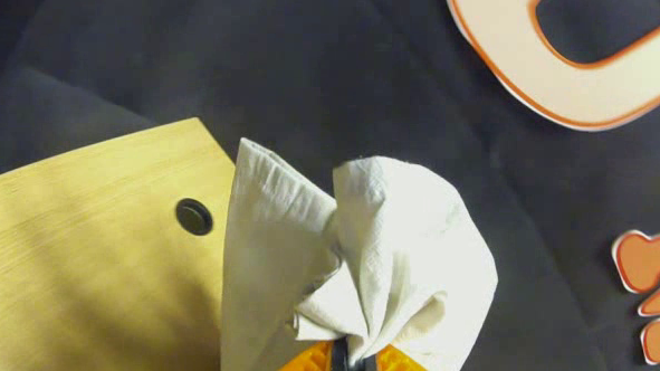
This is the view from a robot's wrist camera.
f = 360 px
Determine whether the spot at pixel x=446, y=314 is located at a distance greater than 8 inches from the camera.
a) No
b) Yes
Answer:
a) No
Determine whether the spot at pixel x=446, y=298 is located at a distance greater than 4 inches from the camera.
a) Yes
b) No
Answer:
a) Yes
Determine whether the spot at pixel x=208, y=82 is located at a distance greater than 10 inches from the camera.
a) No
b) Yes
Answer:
b) Yes
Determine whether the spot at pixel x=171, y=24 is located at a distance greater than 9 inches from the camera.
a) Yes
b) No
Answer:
a) Yes
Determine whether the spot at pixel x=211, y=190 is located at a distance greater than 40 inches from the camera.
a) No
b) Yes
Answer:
a) No
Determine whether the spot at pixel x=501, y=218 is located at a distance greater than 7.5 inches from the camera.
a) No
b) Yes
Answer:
b) Yes
